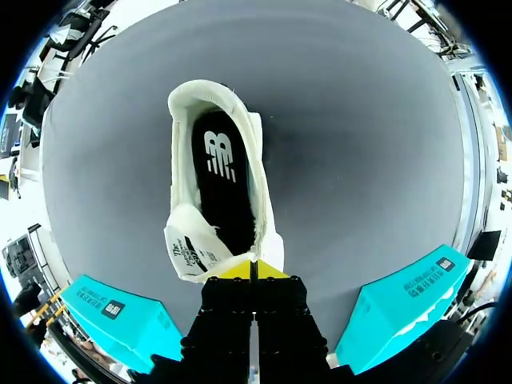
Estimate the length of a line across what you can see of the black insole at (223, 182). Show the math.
Physical span ≈ 5.6 cm
Edge pixels: (199, 187), (247, 179)
Span in the image = √((247 − 199)² + (187 − 179)²) = 49 px
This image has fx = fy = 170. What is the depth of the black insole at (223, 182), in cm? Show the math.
Depth = focal length × physical span / span in the image = 170 × 5.6 / 49 = 19.4 cm
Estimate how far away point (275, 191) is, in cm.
22.2
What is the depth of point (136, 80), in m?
0.190
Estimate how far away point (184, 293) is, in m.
0.259
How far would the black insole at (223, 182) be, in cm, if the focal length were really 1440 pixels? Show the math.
Depth = focal length × physical span / span in the image = 1440 × 5.6 / 49 = 164.6 cm
